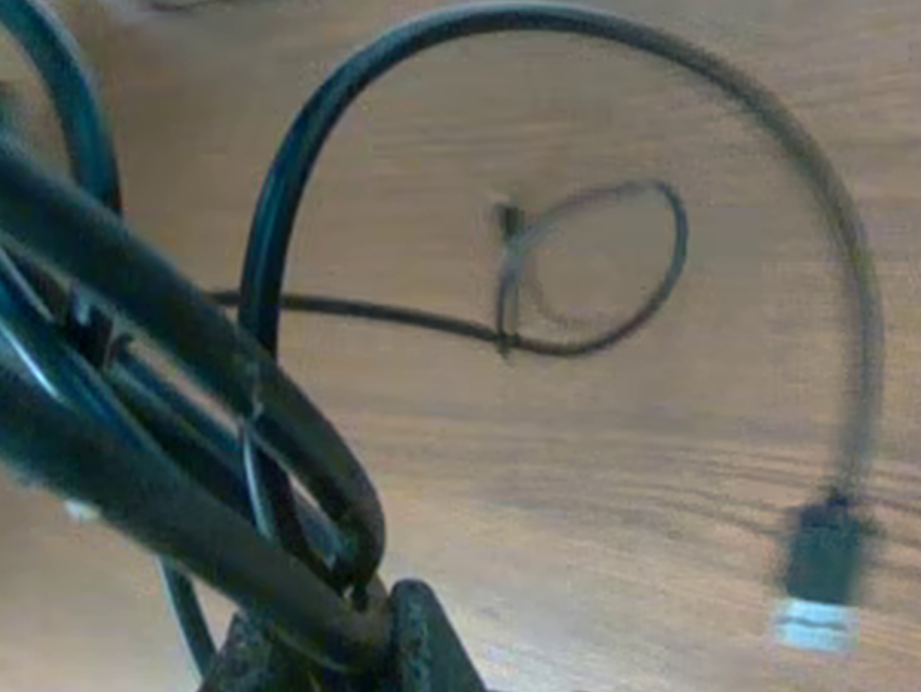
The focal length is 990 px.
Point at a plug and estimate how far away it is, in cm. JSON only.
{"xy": [831, 544], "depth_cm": 35.4}
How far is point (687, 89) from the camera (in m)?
0.454
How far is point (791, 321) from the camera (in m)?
0.388
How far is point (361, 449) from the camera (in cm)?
53.4
